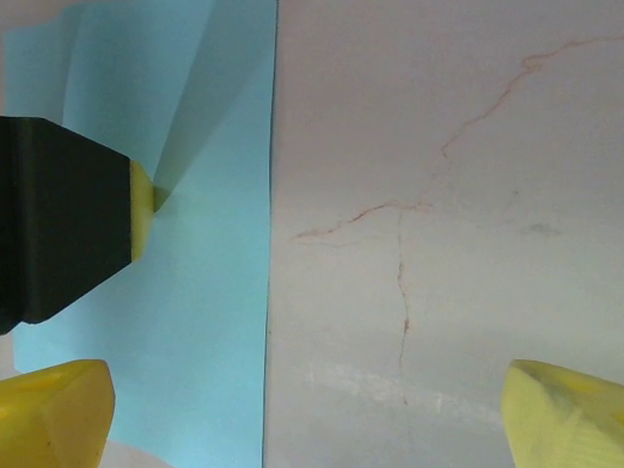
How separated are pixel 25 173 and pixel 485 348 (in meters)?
0.13

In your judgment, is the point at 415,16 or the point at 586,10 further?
the point at 415,16

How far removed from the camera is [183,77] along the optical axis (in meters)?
0.18

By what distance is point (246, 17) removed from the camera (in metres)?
0.16

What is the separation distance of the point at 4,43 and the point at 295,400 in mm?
248

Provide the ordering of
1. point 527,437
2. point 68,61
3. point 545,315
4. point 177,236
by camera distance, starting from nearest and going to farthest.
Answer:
point 527,437 → point 545,315 → point 177,236 → point 68,61

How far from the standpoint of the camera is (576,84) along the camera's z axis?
10.6 centimetres

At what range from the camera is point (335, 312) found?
0.15 meters

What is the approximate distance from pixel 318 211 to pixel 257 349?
0.06 m

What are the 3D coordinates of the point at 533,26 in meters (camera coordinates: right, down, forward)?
(0.052, -0.049, 0.110)

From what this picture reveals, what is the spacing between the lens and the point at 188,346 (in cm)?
19.0

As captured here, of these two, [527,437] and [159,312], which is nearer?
[527,437]

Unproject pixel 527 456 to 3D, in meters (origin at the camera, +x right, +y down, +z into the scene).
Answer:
(0.039, 0.041, 0.087)

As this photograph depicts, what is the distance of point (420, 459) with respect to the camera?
139mm

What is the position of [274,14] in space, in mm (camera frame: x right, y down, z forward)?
(-12, -71, 150)

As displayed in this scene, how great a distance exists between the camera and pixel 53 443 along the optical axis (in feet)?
0.24

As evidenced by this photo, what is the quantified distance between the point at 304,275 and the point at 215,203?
4.5 cm

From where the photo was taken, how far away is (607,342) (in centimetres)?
10.9

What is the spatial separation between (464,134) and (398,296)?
49 millimetres

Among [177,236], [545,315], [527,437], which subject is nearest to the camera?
[527,437]

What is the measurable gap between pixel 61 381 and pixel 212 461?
12.8 cm

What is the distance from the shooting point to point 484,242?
4.80 inches

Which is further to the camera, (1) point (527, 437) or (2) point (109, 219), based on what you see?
(2) point (109, 219)
